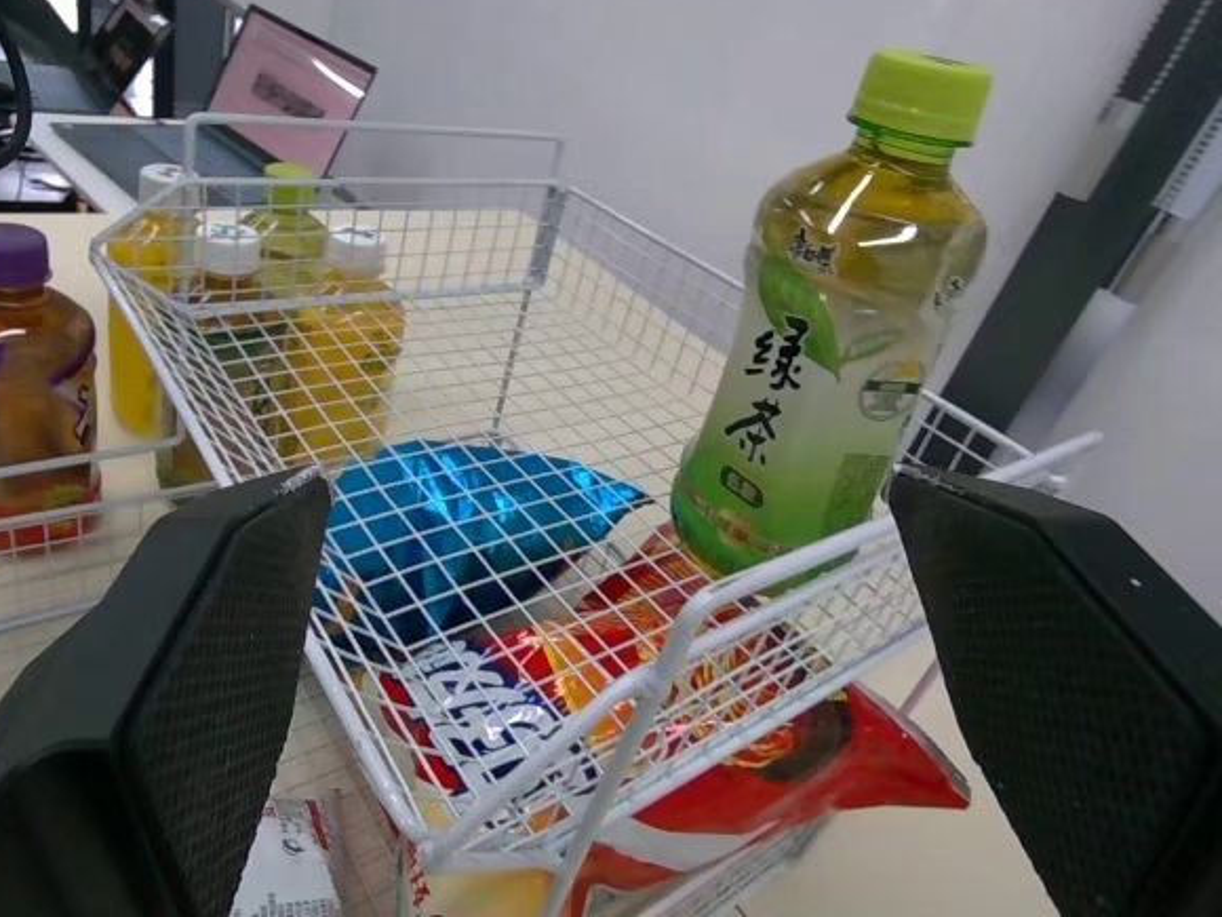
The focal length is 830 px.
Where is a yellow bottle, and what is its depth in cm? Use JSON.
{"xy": [344, 348], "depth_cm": 40.1}
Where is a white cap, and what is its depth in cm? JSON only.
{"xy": [359, 251], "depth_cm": 39.4}
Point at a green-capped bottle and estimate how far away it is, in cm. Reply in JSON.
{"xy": [864, 254], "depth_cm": 20.6}
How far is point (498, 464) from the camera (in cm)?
33.3
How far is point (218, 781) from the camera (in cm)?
6.8
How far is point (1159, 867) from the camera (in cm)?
6.1
